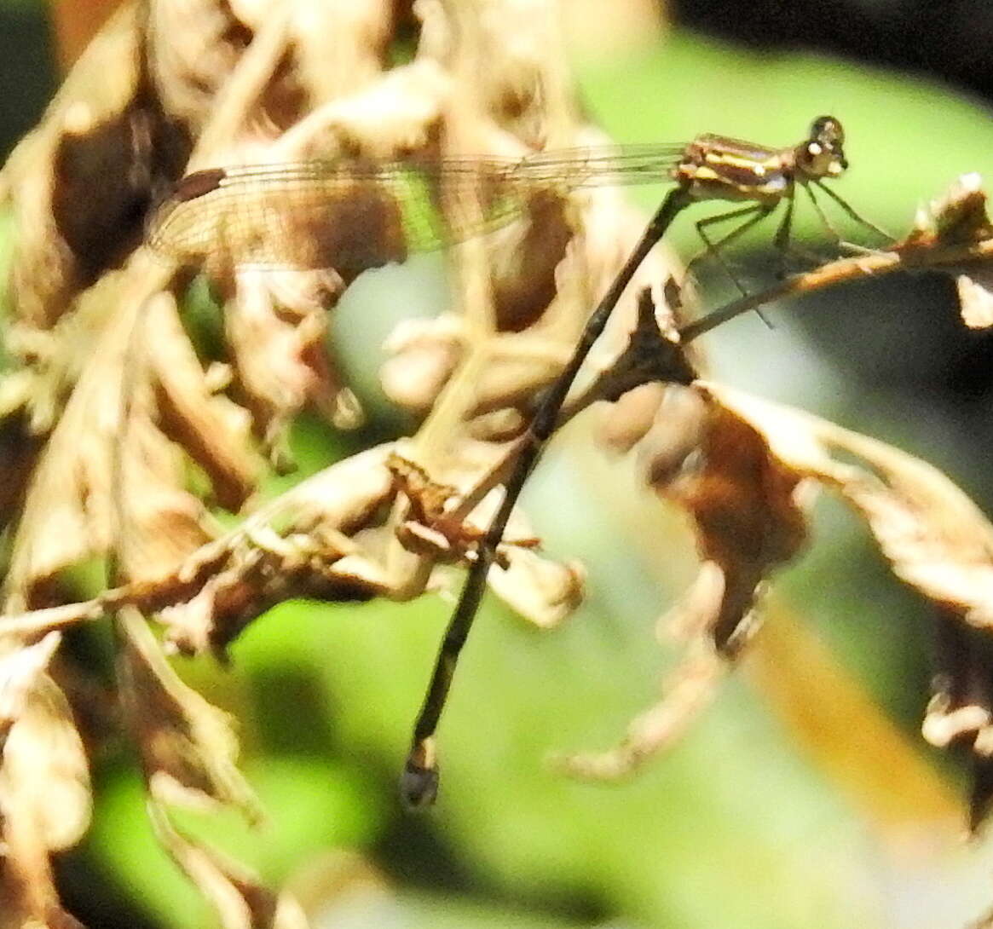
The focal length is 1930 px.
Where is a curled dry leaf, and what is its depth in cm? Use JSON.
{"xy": [726, 545], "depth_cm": 10.7}
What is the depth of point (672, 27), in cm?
12.2
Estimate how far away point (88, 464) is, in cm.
11.7
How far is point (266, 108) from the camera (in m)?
0.118
